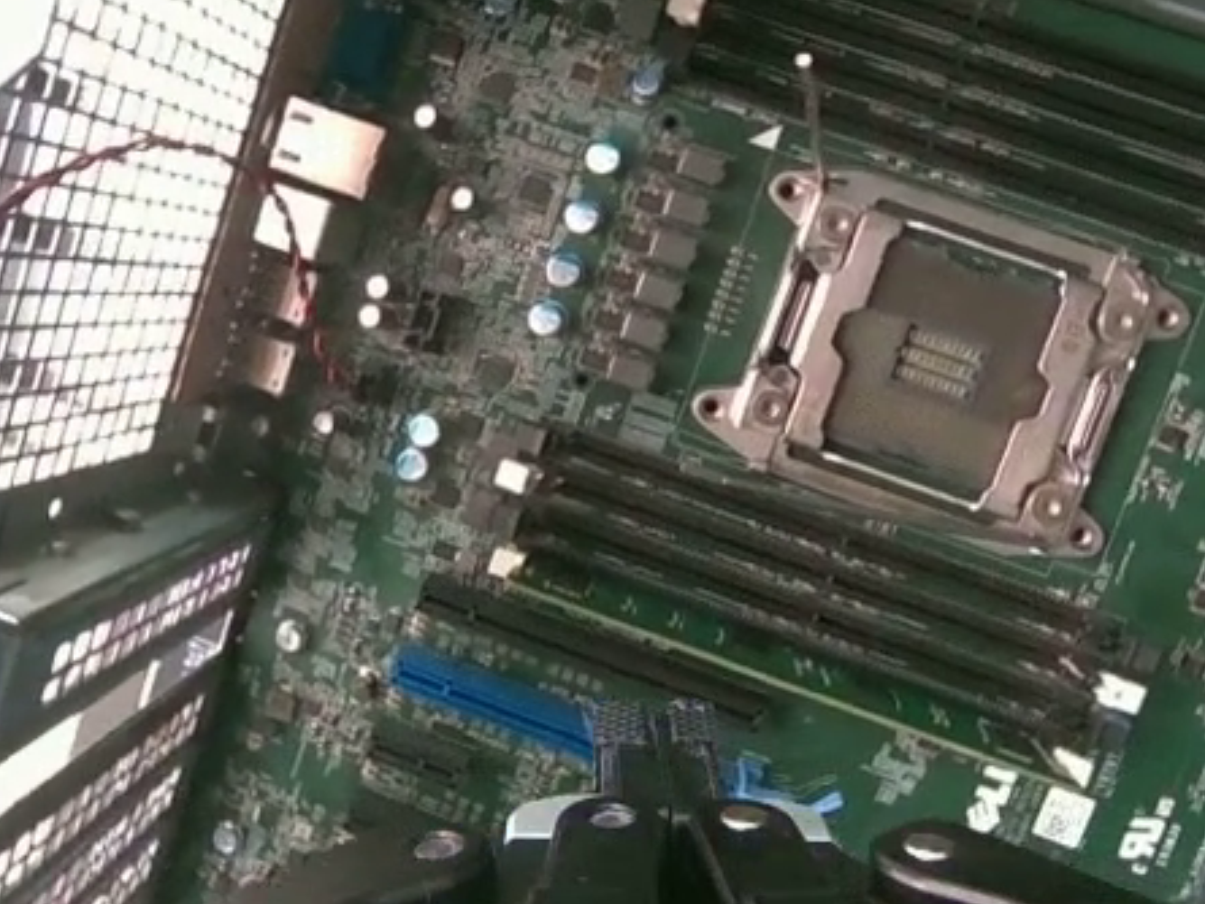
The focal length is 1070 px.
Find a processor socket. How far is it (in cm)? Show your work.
Location: (946, 353)
Opposite edges: (772, 305), (1109, 423)
Apparent size = sqrt((1109 - 772)^2 + (423 - 305)^2) = 357 px
True size: about 8.4 cm
Distance from the camera = focal length * true size / apparent size = 1070 * 8.4 / 357 = 25.2 cm
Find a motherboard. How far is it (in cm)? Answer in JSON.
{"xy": [854, 339], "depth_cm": 25.6}
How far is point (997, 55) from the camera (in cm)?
25.0
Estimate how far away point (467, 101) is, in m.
0.27
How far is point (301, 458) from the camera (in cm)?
27.5
